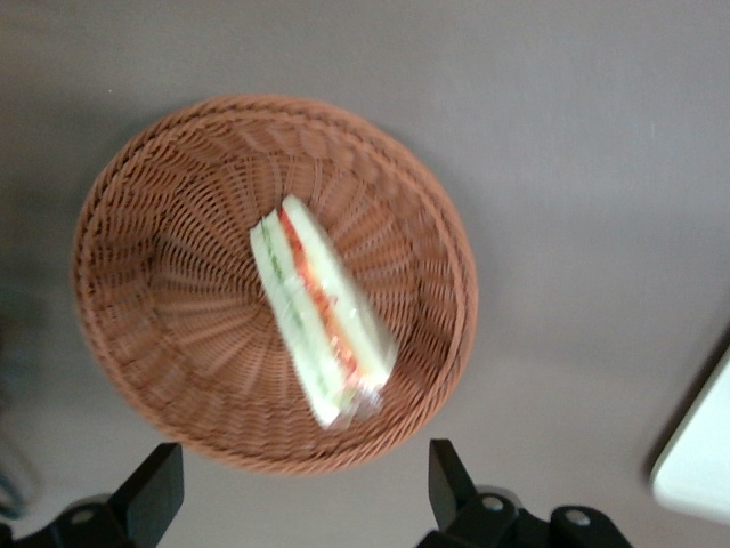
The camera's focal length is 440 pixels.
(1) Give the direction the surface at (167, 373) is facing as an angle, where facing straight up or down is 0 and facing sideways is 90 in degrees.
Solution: 55 deg
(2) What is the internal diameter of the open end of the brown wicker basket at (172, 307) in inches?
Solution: 10.7 inches
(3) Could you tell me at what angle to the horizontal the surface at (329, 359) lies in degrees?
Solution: 41 deg
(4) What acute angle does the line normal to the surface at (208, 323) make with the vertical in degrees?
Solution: 4 deg
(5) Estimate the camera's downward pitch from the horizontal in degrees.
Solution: 71 deg
